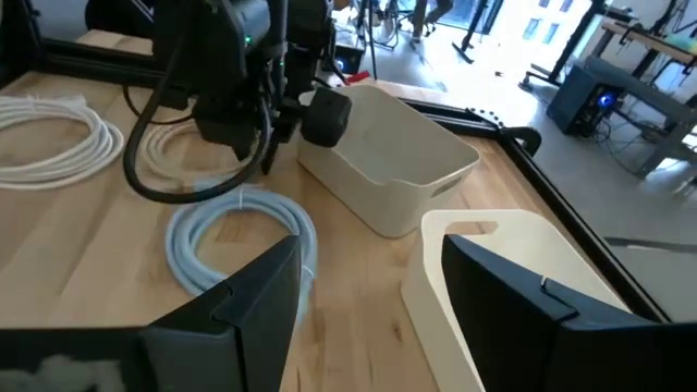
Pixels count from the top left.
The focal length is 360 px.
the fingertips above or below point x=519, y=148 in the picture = below
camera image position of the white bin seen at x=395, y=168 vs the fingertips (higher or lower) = higher
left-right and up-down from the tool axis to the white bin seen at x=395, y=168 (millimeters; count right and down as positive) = 56, 81
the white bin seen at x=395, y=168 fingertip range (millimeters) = 382
